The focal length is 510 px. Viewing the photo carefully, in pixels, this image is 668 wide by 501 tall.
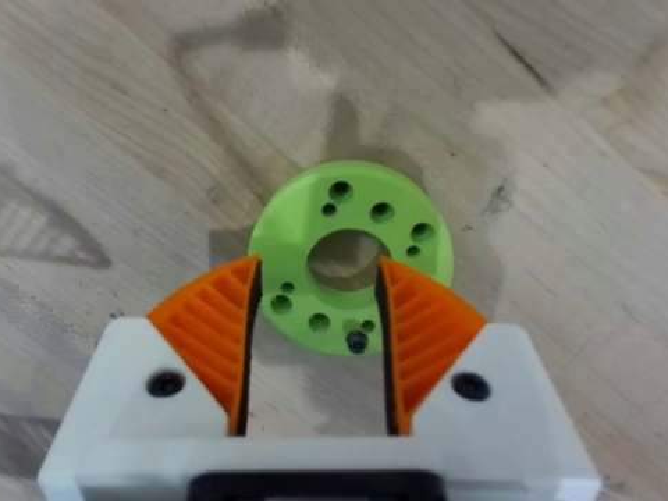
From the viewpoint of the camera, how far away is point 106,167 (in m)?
0.227

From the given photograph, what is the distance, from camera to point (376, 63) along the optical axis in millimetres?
212

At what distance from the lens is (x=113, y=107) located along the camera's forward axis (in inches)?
8.57

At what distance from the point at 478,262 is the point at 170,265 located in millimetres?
147

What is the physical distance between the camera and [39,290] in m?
0.248

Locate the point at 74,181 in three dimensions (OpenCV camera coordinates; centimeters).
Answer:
(-12.0, -3.2, 22.9)

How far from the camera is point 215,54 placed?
21.0 cm

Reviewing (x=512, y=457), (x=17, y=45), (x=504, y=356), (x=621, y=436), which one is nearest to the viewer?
(x=512, y=457)

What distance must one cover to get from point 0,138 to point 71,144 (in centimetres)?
3.3

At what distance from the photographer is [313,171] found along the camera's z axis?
0.700 feet

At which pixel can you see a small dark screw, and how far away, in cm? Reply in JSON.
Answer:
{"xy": [356, 338], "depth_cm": 23.6}

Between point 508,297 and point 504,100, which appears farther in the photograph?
point 508,297

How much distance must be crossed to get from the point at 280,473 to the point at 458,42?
17.9cm

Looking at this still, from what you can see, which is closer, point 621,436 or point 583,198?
point 583,198

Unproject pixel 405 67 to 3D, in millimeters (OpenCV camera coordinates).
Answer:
(30, -76, 213)

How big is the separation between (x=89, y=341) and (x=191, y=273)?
0.069 meters

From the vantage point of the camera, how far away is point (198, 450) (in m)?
0.115

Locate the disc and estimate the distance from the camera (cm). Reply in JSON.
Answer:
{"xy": [350, 265], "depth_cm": 24.1}

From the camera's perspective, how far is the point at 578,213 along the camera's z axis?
0.772 feet
